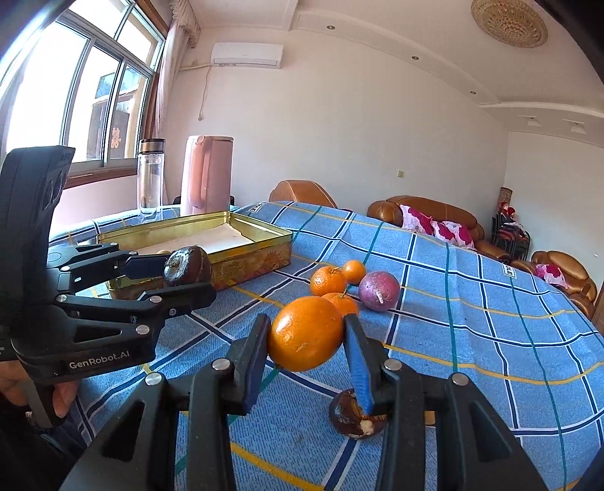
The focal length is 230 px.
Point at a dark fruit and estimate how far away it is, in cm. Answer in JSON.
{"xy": [189, 264], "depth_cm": 14.5}
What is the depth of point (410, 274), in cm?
37.8
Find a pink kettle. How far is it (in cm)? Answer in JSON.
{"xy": [208, 156], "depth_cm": 44.9}
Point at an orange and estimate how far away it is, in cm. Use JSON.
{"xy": [307, 331], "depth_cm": 10.2}
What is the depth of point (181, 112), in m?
1.951
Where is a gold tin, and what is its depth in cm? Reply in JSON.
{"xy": [236, 264], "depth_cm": 28.4}
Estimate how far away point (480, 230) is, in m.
2.791
